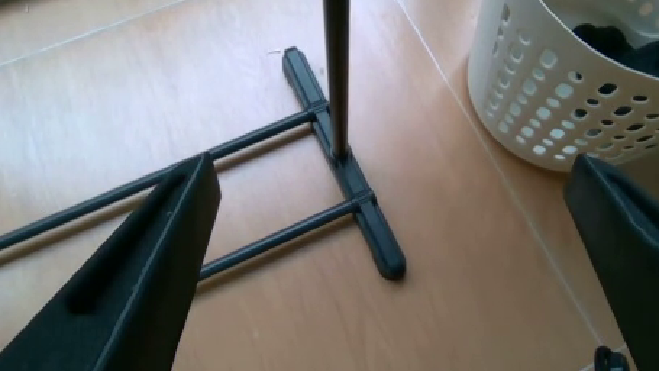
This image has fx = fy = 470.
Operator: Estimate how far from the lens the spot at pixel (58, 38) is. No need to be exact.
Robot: 883 millimeters
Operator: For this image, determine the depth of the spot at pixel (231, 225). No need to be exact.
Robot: 771 millimeters
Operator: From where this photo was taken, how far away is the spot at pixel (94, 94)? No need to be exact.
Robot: 848 millimeters
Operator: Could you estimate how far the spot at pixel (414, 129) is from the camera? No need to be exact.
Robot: 818 millimeters
